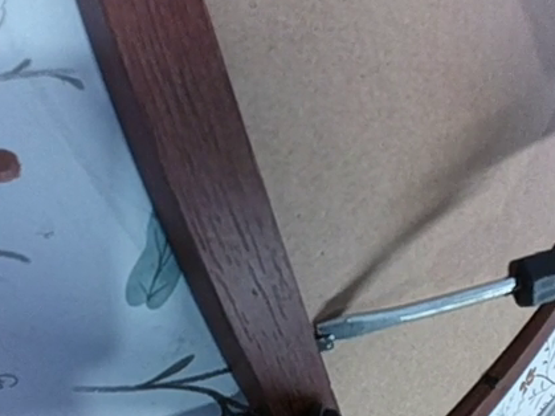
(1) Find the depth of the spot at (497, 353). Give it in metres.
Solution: 0.17 m.
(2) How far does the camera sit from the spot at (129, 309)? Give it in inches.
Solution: 3 in.
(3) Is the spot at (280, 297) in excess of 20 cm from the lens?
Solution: No.
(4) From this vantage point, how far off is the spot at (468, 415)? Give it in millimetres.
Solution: 153 mm.
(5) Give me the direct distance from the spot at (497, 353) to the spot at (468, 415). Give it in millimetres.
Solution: 29 mm.
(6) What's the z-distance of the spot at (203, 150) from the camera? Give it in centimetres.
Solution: 7 cm.
